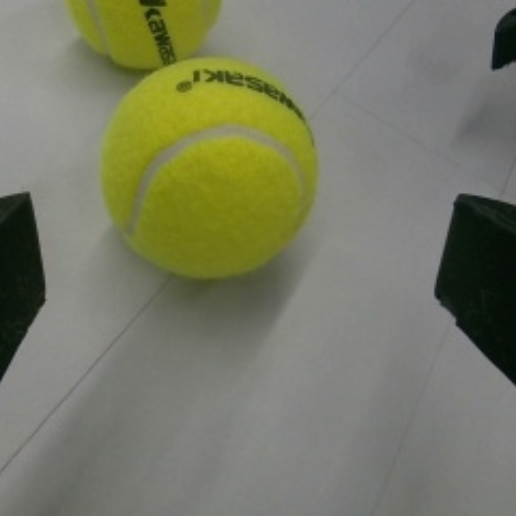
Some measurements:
Input: Judging by the image, how wide do you think the yellow tennis ball @ (209, 168) is in inches?
Output: 2.4 inches
